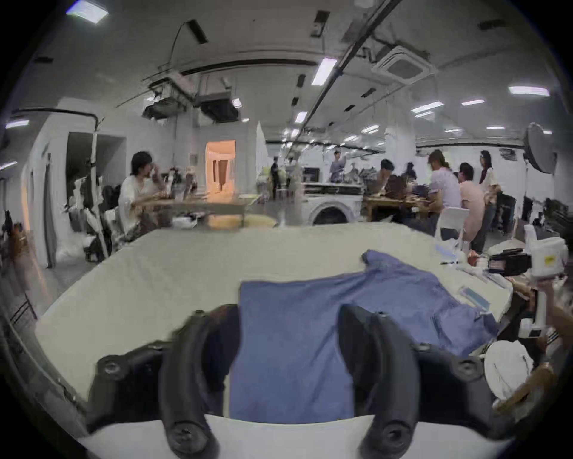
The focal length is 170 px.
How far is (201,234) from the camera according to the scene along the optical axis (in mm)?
1010

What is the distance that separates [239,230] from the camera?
3.735 ft

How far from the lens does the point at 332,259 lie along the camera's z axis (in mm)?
721

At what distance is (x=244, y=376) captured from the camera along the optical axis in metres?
0.231

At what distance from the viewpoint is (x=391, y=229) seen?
119.0 cm

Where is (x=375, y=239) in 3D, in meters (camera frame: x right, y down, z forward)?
(0.558, 0.056, 0.979)

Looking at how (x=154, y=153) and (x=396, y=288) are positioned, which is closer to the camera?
(x=396, y=288)

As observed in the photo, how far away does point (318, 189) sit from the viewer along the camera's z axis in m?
1.470

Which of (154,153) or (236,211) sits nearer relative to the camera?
(236,211)

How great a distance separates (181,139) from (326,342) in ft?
22.141

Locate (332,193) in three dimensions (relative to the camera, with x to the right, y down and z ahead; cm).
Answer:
(41.3, -34.0, 149.9)

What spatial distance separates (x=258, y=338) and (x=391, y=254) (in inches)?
29.01

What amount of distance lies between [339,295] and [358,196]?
133.0 cm

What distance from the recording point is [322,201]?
59.06 inches

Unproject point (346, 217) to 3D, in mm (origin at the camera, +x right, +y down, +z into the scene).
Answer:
(591, -121, 1607)

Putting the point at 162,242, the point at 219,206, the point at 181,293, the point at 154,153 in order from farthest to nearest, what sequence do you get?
1. the point at 154,153
2. the point at 219,206
3. the point at 162,242
4. the point at 181,293

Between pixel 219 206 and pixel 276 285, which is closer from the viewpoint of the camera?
pixel 276 285

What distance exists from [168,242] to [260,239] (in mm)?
555

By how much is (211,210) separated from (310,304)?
0.989 meters

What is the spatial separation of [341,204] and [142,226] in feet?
6.000

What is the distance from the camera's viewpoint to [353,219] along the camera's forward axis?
5.329 feet

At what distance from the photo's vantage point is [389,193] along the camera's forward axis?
5.160 feet

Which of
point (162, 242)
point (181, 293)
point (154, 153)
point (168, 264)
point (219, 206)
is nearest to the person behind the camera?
point (181, 293)
